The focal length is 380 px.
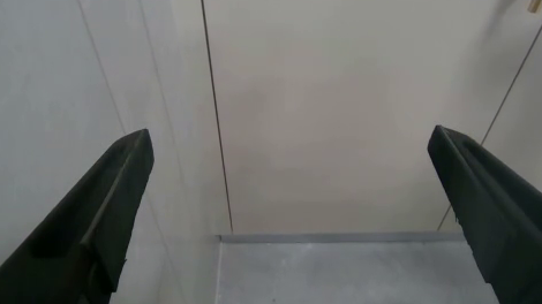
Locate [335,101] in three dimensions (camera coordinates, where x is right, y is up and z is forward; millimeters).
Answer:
(95, 74, 561)

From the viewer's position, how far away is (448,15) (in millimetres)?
476

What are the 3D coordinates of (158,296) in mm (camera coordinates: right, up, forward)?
(-113, -145, 373)

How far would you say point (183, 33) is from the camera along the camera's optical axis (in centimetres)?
49.6

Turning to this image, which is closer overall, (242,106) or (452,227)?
(242,106)

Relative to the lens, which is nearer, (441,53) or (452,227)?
(441,53)

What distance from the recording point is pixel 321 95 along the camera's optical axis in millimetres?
554

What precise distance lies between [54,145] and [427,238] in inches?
31.81

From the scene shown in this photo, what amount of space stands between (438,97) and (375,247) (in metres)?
0.386

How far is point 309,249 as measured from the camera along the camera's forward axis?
2.649ft

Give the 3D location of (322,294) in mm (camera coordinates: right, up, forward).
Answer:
(102, -284, 745)

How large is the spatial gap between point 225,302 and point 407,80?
52.2 centimetres

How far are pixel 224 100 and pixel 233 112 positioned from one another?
24 mm

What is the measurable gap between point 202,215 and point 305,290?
0.936 ft

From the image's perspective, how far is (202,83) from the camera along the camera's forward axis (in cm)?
55.0

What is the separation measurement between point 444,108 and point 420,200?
0.714ft

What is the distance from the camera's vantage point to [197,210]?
22.51 inches

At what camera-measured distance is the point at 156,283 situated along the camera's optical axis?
36.5cm

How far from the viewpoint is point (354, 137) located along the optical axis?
606 mm

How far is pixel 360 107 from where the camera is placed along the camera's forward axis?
0.566m
